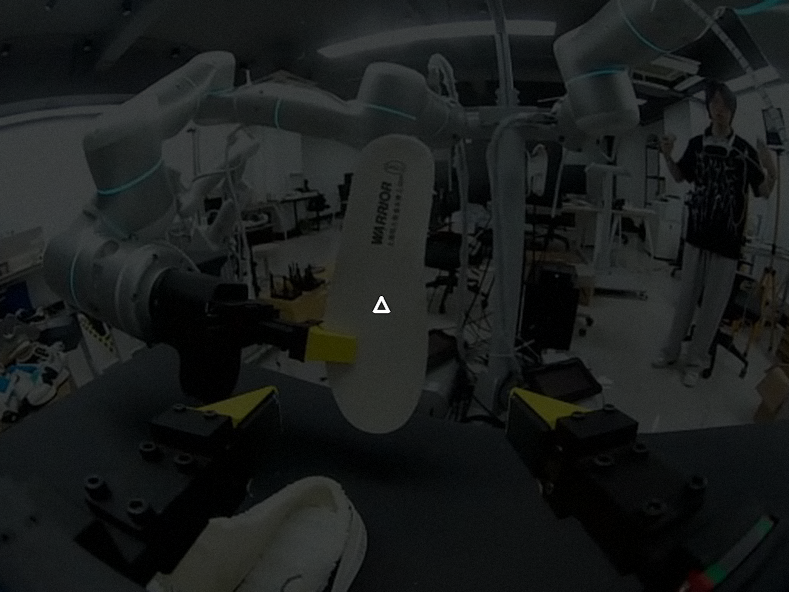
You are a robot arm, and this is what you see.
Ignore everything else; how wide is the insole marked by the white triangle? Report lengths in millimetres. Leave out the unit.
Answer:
73
